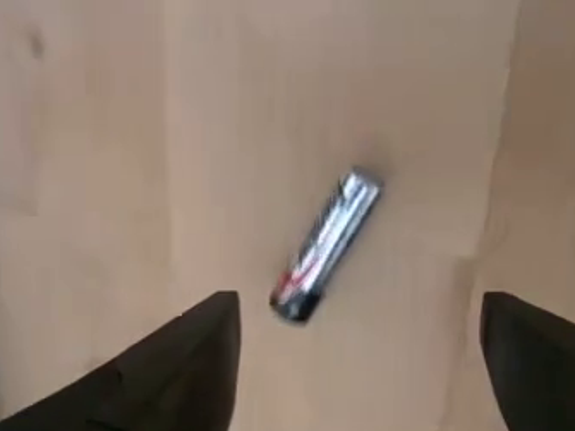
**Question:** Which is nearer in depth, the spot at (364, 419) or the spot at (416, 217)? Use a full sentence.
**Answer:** Of the spot at (364, 419) and the spot at (416, 217), the one in front from the camera's view is the spot at (416, 217).

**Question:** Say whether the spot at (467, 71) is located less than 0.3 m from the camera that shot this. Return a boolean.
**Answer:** True

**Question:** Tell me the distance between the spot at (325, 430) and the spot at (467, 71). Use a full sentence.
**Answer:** In the real scene, the spot at (325, 430) and the spot at (467, 71) are separated by 0.122 m, point to point.

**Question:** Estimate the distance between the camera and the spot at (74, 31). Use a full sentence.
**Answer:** The camera is separated from the spot at (74, 31) by 0.159 m.

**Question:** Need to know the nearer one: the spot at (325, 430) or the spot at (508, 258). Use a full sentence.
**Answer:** From the camera's viewpoint, the closer of the spot at (325, 430) and the spot at (508, 258) is the spot at (508, 258).

